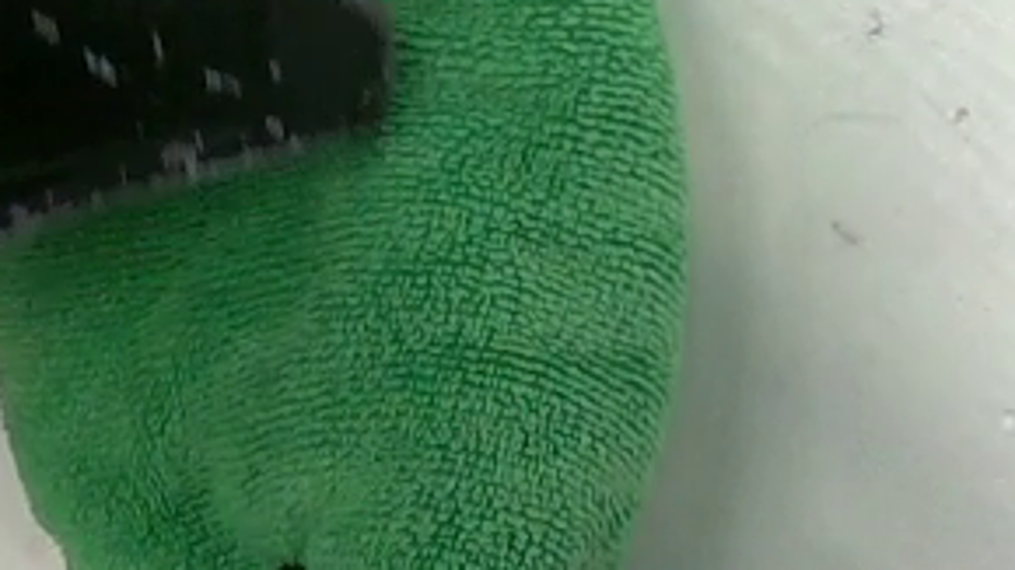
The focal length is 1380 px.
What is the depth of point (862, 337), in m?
0.16
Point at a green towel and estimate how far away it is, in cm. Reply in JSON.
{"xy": [376, 368], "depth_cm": 12.8}
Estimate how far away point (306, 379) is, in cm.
13.0
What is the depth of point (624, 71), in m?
0.14
